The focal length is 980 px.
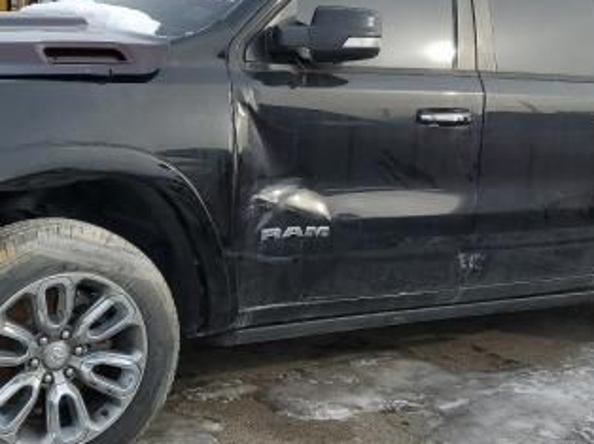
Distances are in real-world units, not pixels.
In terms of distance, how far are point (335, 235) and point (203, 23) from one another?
902mm

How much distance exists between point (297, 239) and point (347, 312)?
0.42 m

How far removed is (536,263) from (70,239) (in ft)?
7.11

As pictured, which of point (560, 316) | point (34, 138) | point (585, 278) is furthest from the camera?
point (560, 316)

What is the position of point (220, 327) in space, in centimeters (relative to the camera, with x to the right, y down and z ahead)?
(-27, 38, 348)

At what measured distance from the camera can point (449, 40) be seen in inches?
157

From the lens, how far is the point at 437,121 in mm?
3811

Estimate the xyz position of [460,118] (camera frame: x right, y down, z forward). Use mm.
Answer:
(644, -411, 3877)

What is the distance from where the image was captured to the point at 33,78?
293 centimetres

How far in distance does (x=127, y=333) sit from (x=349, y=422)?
41.4 inches

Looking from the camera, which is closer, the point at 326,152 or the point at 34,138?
the point at 34,138

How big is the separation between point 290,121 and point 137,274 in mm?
797

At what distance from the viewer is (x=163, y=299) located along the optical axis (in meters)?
3.16

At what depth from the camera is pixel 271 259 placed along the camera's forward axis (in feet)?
11.4

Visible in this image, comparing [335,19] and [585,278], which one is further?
[585,278]

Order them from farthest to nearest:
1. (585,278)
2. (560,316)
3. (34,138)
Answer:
(560,316)
(585,278)
(34,138)

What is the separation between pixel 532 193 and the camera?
13.6ft

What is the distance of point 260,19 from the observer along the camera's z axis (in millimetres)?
3436

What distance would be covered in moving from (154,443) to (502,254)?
5.42 ft

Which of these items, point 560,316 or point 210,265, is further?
point 560,316

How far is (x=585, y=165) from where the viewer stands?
171 inches

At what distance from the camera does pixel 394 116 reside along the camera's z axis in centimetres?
369

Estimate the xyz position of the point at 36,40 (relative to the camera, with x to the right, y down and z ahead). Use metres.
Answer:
(-0.81, -0.57, 3.02)
